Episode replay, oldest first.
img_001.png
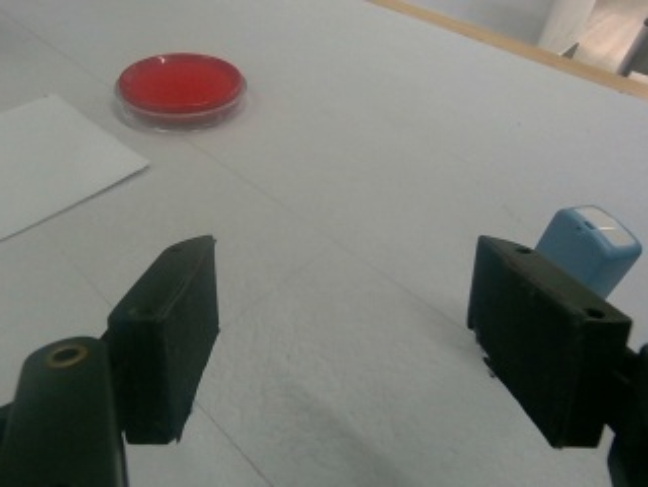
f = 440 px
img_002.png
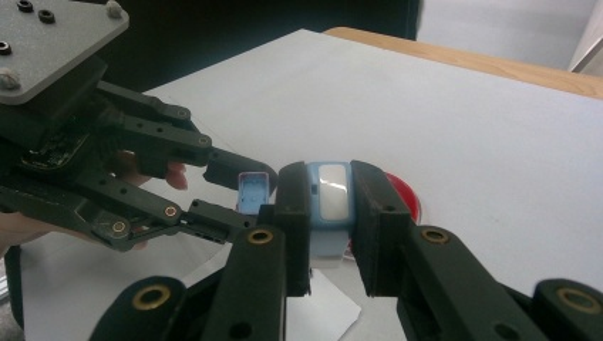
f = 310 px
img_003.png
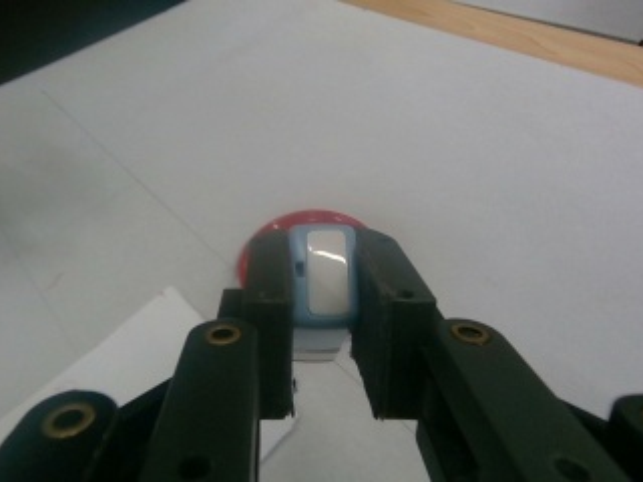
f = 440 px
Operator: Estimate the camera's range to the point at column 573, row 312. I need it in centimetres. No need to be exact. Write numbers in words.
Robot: twenty-two centimetres
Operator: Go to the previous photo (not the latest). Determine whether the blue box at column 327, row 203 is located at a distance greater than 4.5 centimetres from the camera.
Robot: yes
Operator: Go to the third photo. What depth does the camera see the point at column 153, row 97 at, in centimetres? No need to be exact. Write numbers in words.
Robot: thirty-seven centimetres
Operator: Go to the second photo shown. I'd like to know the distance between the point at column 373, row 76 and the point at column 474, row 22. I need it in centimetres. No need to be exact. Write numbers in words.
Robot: one hundred thirty-six centimetres
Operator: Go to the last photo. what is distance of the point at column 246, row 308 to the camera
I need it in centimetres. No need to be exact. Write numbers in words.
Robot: seven centimetres
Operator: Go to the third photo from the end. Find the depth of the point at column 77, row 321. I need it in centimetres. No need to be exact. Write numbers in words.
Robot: sixteen centimetres
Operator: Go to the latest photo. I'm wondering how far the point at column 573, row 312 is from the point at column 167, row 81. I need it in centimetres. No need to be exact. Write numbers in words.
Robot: thirty-six centimetres
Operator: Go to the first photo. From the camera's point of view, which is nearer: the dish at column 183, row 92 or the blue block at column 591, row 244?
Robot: the blue block
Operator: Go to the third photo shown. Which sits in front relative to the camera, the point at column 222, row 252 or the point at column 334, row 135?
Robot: the point at column 222, row 252
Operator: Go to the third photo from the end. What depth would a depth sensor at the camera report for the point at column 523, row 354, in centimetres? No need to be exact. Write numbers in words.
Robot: eight centimetres
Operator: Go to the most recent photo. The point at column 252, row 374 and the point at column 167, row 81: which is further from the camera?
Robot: the point at column 167, row 81
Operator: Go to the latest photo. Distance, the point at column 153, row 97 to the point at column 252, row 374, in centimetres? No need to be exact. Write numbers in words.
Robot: thirty-seven centimetres
